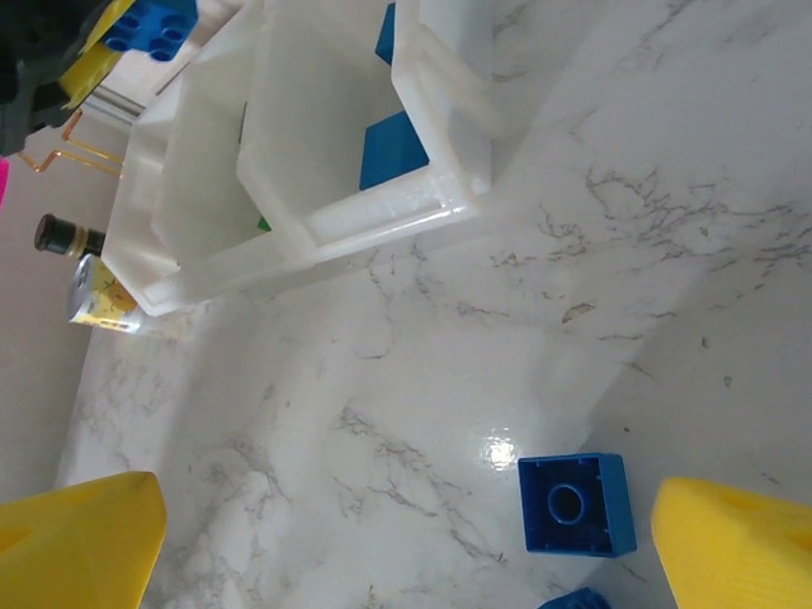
1. how wide would u say the blue lego at pixel x=576, y=508 is
about 3.6 centimeters
